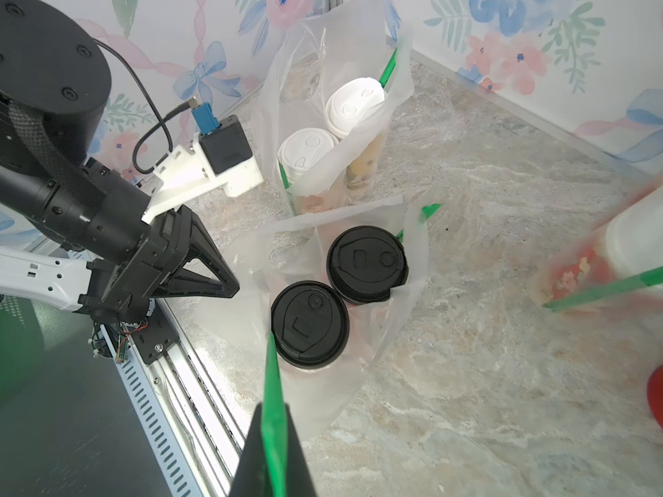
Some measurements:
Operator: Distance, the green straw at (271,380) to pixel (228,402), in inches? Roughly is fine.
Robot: 17 in
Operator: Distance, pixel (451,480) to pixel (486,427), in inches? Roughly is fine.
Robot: 3 in
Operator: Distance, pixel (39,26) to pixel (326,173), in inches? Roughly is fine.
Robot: 11 in
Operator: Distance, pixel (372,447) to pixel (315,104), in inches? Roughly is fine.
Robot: 18 in
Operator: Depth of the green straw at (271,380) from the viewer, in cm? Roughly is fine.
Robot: 9 cm
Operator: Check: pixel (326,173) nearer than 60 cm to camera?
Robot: yes
